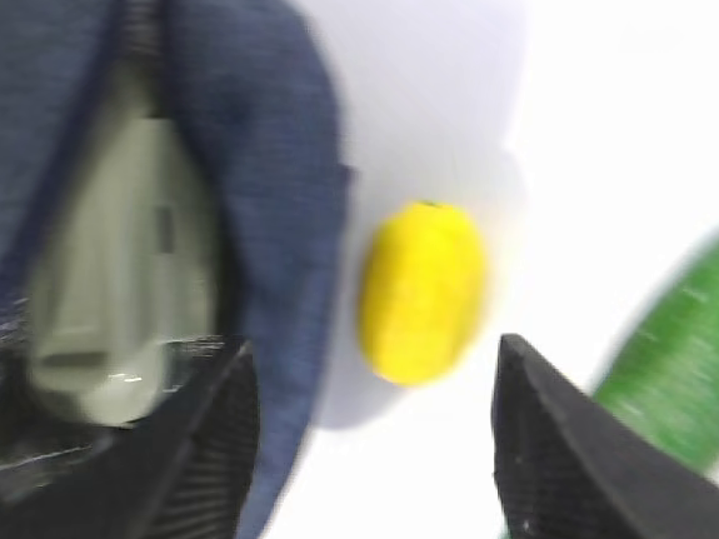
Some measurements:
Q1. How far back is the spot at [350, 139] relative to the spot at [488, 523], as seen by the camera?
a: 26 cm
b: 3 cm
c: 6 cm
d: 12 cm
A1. c

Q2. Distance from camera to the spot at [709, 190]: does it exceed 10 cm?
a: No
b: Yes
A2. b

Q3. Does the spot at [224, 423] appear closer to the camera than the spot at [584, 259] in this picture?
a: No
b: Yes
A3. b

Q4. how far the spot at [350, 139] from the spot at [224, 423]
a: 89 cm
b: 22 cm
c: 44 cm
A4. b

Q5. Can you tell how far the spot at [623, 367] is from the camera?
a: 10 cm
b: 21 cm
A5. b

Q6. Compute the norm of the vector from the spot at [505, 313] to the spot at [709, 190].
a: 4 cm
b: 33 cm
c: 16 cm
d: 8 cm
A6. d

